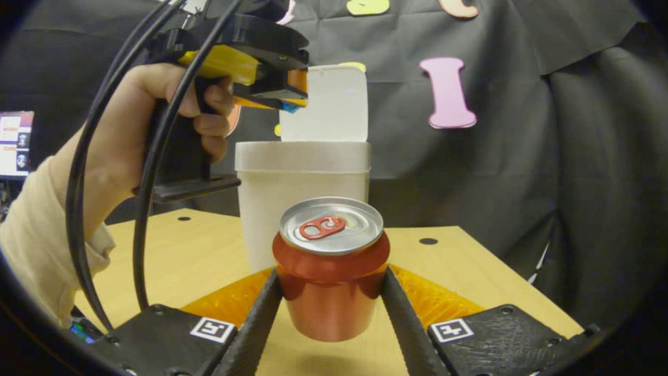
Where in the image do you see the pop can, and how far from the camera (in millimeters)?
[331, 269], 102 millimeters

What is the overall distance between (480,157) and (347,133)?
0.50 metres

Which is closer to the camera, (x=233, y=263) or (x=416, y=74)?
(x=233, y=263)

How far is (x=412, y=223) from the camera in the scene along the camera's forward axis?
0.77 m

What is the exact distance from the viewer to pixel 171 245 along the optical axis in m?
0.54

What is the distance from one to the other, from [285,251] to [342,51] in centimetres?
90.0

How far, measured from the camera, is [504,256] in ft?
2.21

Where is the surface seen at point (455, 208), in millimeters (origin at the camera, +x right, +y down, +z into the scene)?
(406, 86, 724)

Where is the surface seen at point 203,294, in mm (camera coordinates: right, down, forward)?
(-237, 229, 352)

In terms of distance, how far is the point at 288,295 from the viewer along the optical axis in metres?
0.12

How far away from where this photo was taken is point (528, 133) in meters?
0.60

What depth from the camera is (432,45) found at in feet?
2.20

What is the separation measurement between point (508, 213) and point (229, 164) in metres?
1.05

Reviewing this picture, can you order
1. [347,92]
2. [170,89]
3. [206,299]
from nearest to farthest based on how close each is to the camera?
[206,299], [170,89], [347,92]

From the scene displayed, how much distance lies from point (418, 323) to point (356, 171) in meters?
0.24

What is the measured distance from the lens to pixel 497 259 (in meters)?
0.45

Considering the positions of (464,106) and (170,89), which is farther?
(464,106)

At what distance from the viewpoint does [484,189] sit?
68.5 cm
